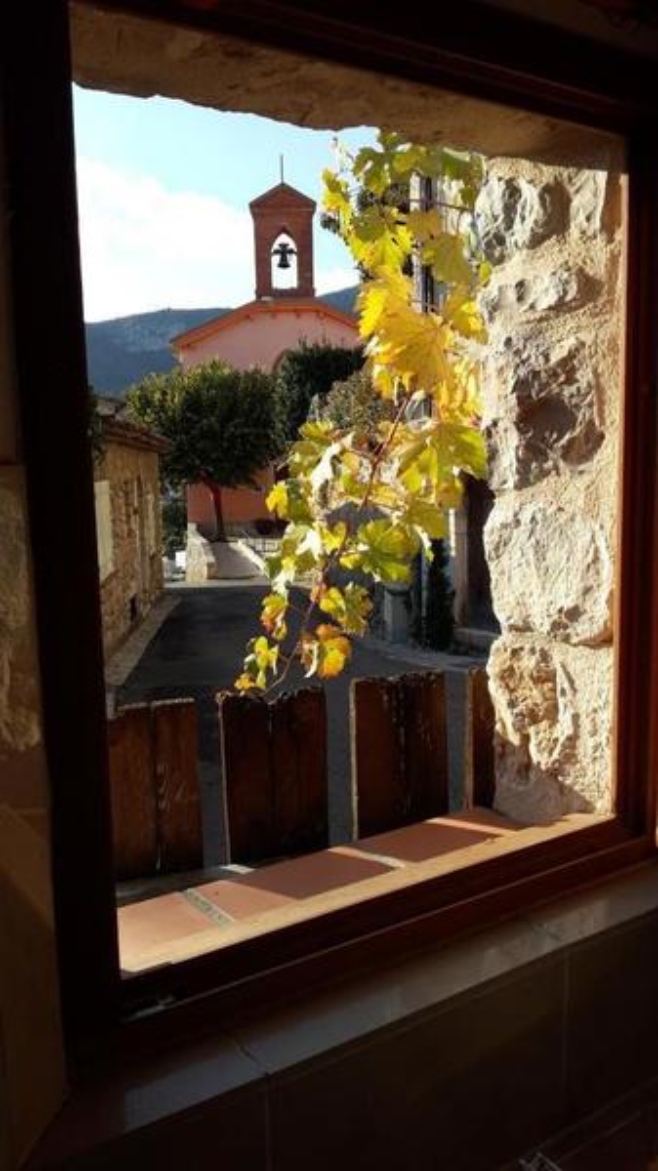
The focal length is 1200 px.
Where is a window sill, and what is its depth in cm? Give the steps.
Pixel: (321, 883)
Endpoints: (122, 941), (610, 820)
Size in pixels = √((610 - 122)² + (941 - 820)²) = 503 px
True size ≈ 76.8 cm
Distance = focal length · true size / size in pixels = 1200 · 76.8 / 503 = 183.2 cm
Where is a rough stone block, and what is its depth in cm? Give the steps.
Pixel: (551, 728)
Endpoints: (547, 641), (555, 818)
Size in pixels = √((555 - 547)² + (818 - 641)²) = 177 px
True size ≈ 30.2 cm
Distance = focal length · true size / size in pixels = 1200 · 30.2 / 177 = 204.7 cm
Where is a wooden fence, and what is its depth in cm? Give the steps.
Pixel: (289, 767)
Endpoints: (114, 799), (493, 732)
Size in pixels = √((493 - 114)² + (799 - 732)²) = 385 px
True size ≈ 63.8 cm
Distance = focal length · true size / size in pixels = 1200 · 63.8 / 385 = 198.9 cm
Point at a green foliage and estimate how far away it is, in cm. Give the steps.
Pixel: (409, 422)
Endpoints: (323, 676), (444, 149)
Size in pixels = √((444 - 323)² + (676 - 149)²) = 541 px
True size ≈ 99.9 cm
Distance = focal length · true size / size in pixels = 1200 · 99.9 / 541 = 221.6 cm
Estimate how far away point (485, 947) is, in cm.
171.6
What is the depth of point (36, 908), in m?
1.39
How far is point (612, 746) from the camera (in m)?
1.92
